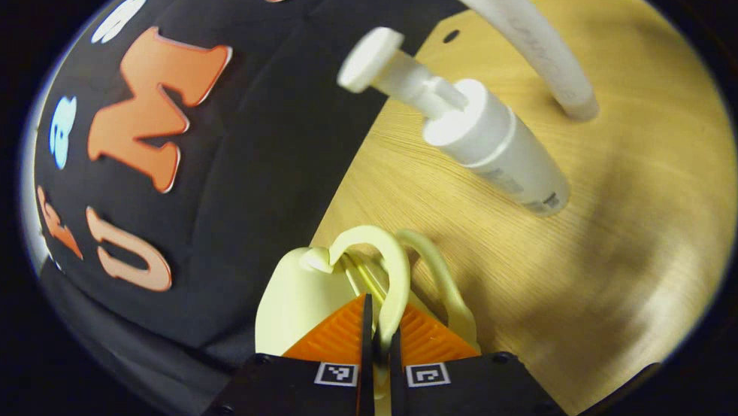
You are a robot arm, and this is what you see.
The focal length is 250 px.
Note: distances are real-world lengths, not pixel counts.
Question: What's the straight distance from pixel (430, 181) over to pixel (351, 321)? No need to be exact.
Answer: 12 inches.

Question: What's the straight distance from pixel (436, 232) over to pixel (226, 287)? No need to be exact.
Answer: 26 inches.

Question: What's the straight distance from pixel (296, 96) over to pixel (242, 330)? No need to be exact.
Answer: 36 inches.

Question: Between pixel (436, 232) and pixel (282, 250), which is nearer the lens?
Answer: Pixel (436, 232).

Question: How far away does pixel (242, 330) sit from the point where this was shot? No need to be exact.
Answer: 28 inches.

